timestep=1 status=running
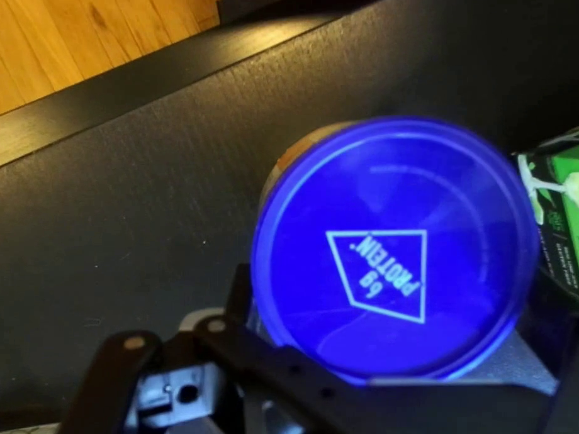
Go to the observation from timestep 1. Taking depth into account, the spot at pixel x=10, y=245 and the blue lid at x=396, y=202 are 22.5 cm apart.
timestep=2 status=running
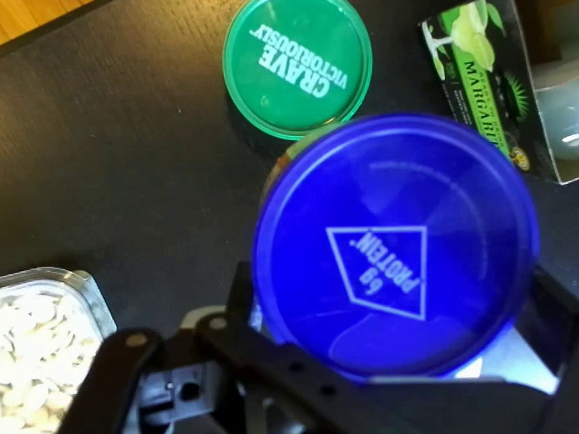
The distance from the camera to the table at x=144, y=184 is 33.9 cm.
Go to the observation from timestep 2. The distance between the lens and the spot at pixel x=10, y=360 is 30.4 cm.
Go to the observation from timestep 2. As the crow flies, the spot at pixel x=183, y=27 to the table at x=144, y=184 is 11.2 cm.
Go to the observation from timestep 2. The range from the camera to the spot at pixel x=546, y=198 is 37.9 cm.
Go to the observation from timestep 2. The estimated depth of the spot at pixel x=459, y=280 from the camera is 14.5 cm.
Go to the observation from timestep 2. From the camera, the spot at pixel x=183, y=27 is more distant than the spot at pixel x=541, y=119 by 7.4 cm.
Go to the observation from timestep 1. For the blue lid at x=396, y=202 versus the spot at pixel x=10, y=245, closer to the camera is the blue lid at x=396, y=202.
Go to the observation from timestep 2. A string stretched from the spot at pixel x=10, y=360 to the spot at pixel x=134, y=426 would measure 27.2 cm.
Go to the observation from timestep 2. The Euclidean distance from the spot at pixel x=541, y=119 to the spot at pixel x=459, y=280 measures 14.7 cm.
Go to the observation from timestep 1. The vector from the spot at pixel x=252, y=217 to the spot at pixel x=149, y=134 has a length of 7.2 cm.
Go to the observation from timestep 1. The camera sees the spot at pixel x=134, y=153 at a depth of 25.4 cm.
